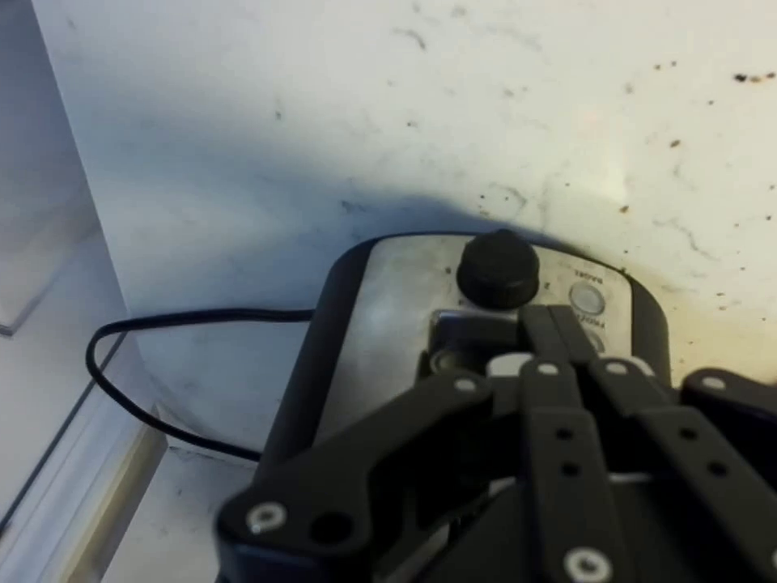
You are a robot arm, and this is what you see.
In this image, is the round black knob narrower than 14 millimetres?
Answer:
No
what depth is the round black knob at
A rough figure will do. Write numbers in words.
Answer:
Two hundred one millimetres
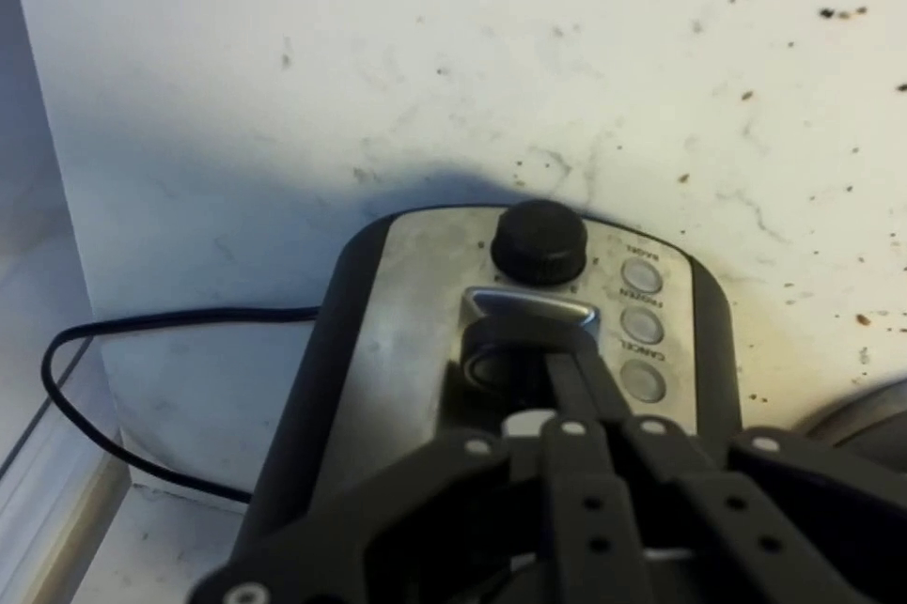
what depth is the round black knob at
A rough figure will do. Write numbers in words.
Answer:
Two hundred one millimetres
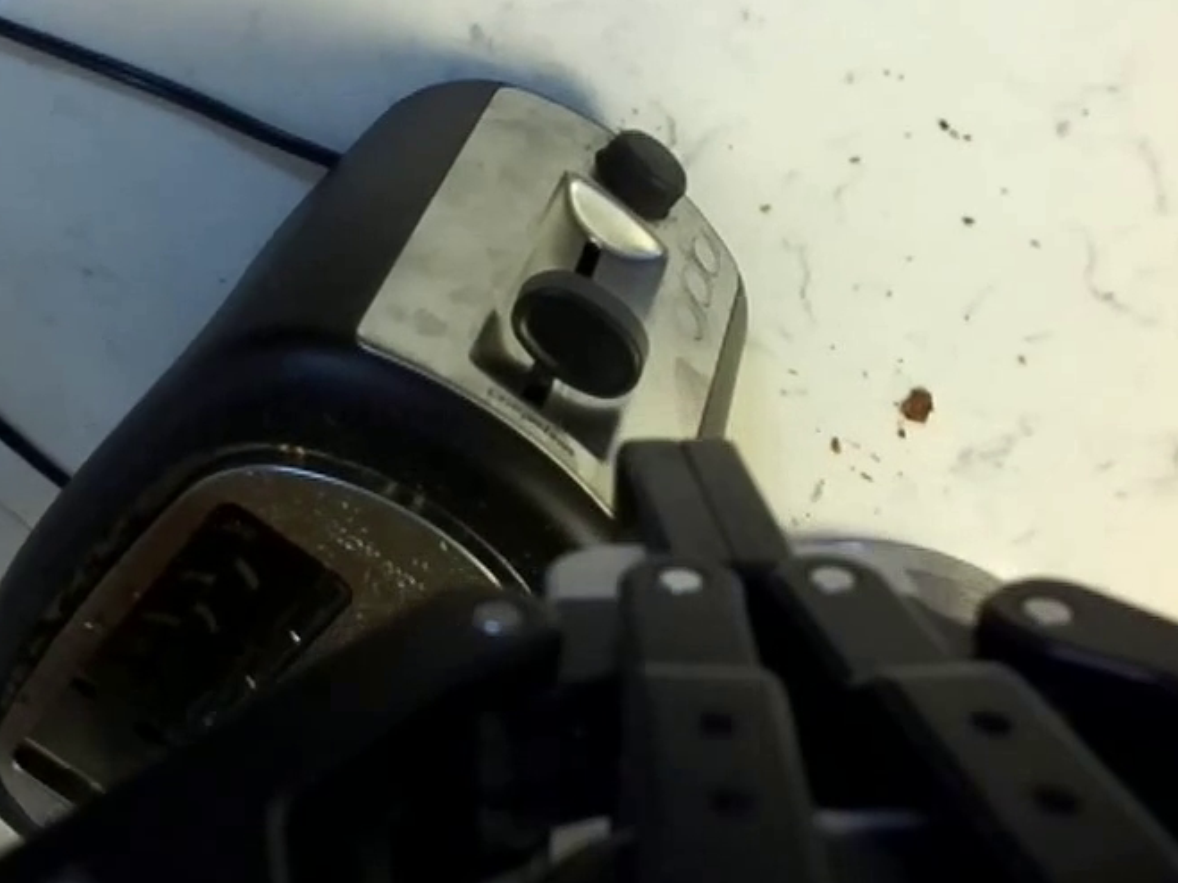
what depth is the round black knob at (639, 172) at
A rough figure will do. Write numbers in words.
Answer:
Three hundred ninety-one millimetres
